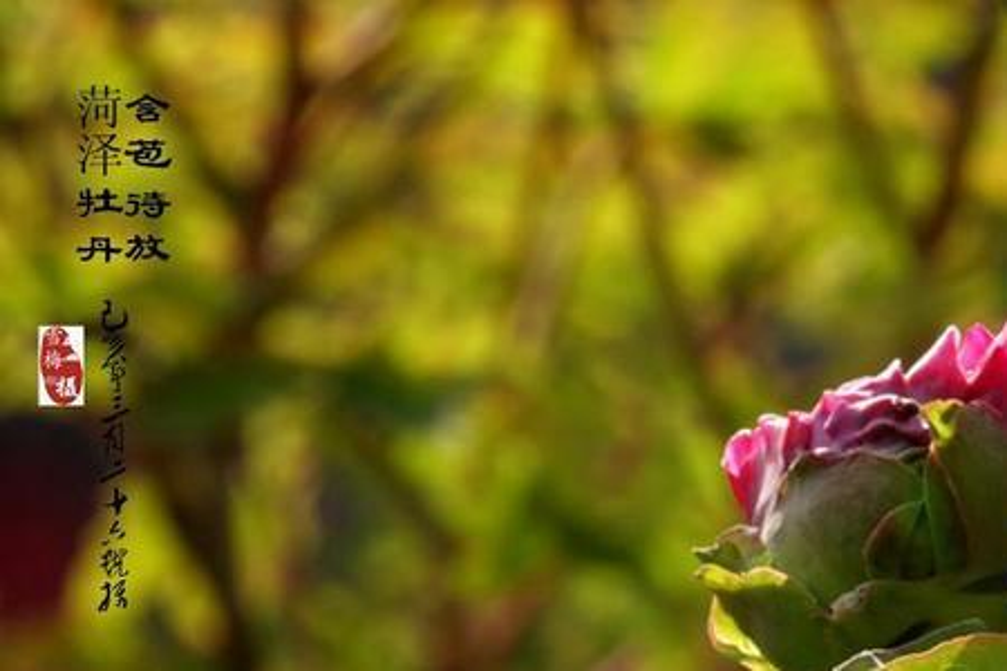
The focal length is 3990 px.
estimated depth of the green sepal at <835, 517>: 23.6 inches
grip width for the green sepal at <835, 517>: 0.9 inches
